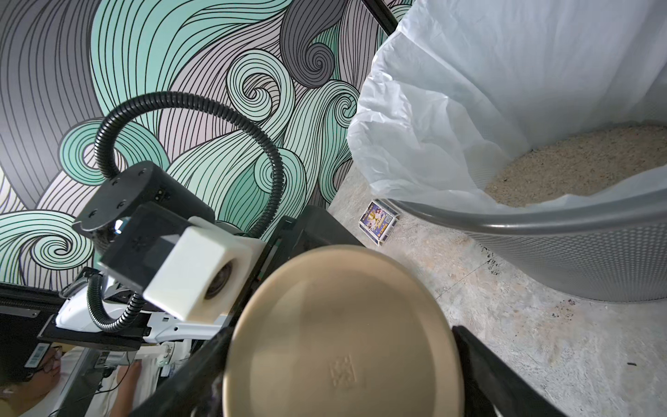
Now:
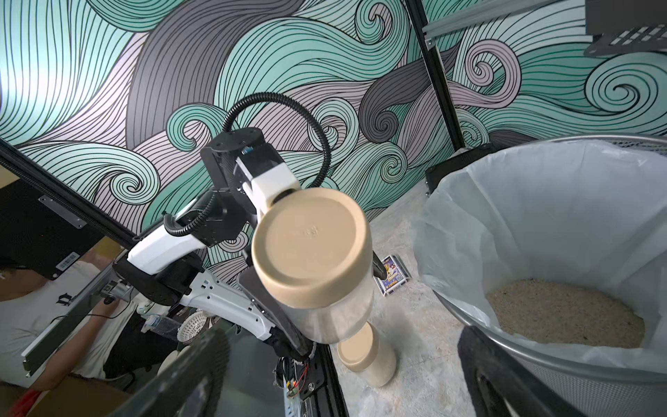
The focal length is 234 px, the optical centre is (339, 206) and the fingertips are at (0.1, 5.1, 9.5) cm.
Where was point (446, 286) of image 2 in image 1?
[407, 186]
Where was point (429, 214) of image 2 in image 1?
[367, 109]
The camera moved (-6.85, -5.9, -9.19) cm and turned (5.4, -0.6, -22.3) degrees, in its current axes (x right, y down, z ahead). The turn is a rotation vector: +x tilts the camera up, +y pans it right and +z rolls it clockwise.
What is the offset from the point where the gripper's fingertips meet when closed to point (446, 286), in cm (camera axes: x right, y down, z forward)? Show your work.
Match in image 1: (407, 186)
Lens distortion: small, but non-square pixels can throw off triangulation
Depth by eye ≈ 25.4 cm
Right of the camera ≈ 11.6 cm
Down from the camera ≈ 8.1 cm
From the fingertips = (right, down, depth) - fingertips = (11.6, 8.1, 25.4) - (0.1, 5.1, 9.5) = (11.5, 3.0, 15.9) cm
Between the fingers? no
